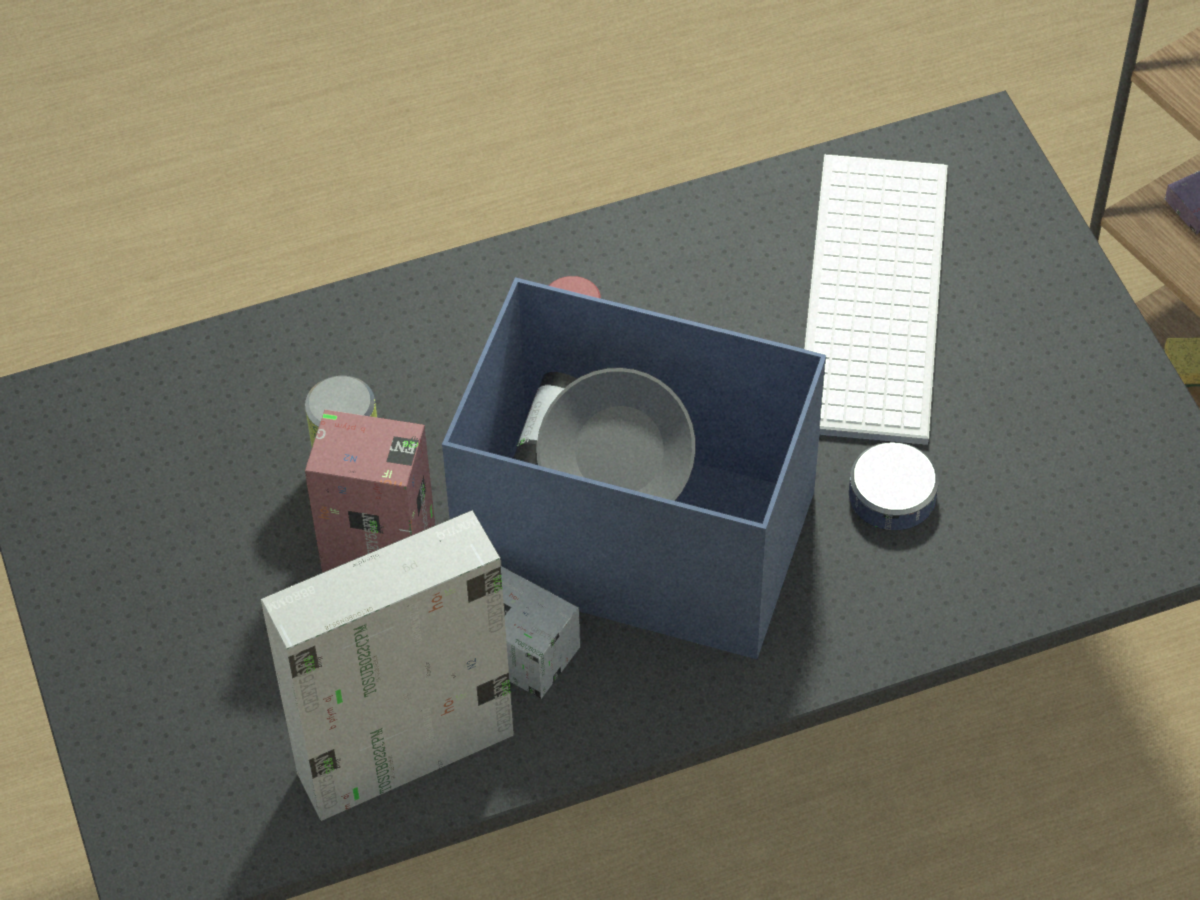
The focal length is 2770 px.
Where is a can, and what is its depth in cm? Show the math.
Location: (893, 486)
Edge pixels: (850, 481), (936, 491)
Span in pixels = sqrt((936 - 850)^2 + (491 - 481)^2) = 87 px
True span ≈ 8.2 cm
Depth = focal length * true span / span in pixels = 2770 * 8.2 / 87 = 261.1 cm
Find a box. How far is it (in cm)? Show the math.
Location: (367, 485)
Edge pixels: (309, 492), (429, 479)
Span in pixels = sqrt((429 - 309)^2 + (492 - 479)^2) = 121 px
True span ≈ 11.5 cm
Depth = focal length * true span / span in pixels = 2770 * 11.5 / 121 = 263.3 cm
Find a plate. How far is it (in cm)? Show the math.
Location: (620, 433)
Edge pixels: (549, 408), (694, 445)
Span in pixels = sqrt((694 - 549)^2 + (445 - 408)^2) = 150 px
True span ≈ 14.0 cm
Depth = focal length * true span / span in pixels = 2770 * 14.0 / 150 = 258.5 cm
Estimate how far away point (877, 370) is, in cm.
276.3
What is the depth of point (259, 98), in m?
4.053
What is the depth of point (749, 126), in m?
4.009
